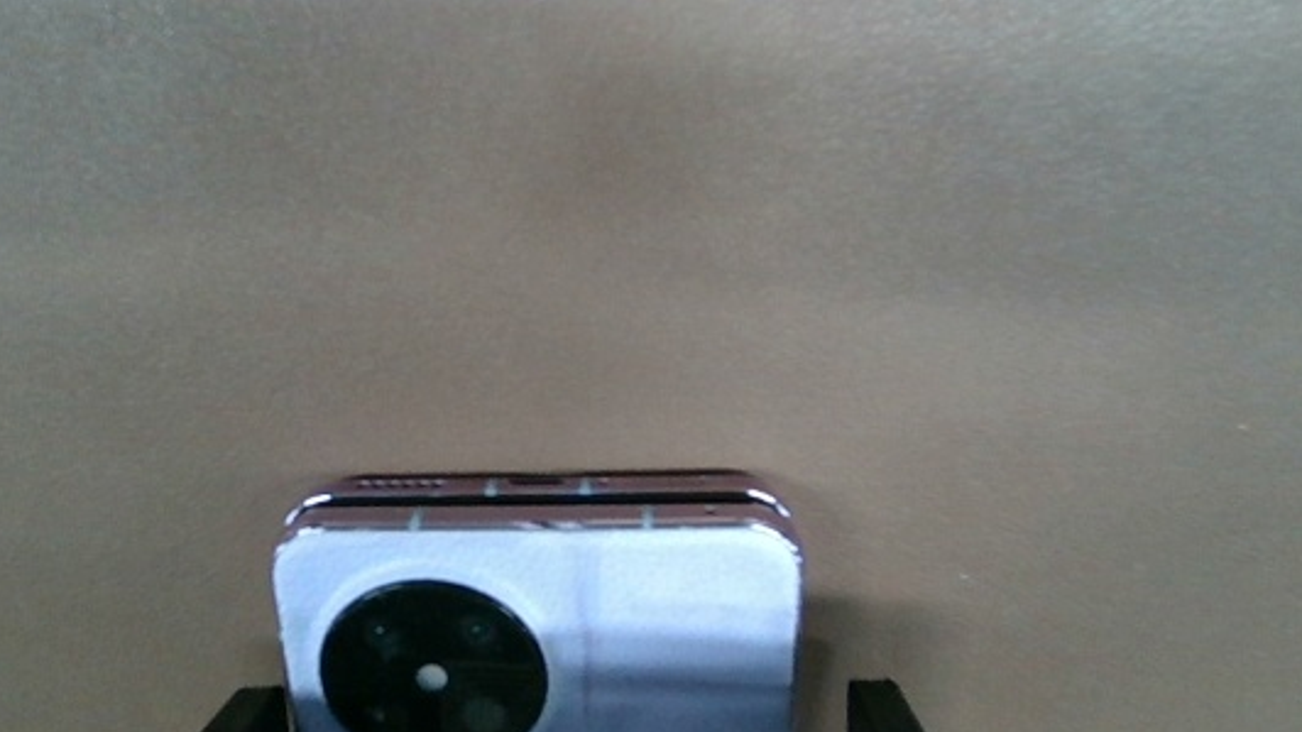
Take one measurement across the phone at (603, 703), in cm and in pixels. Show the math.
Actual size: about 6.8 cm
Edge pixels: (294, 703), (791, 703)
Apparent size = 791 - 294 = 497 px
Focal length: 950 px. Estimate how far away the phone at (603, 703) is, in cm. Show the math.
Distance from the camera = focal length * actual size / apparent size = 950 * 6.8 / 497 = 13.0 cm
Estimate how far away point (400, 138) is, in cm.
12.3
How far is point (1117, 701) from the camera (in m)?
0.15
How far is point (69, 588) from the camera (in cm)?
14.4
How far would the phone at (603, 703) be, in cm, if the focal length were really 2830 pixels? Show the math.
Distance from the camera = focal length * actual size / apparent size = 2830 * 6.8 / 497 = 38.7 cm
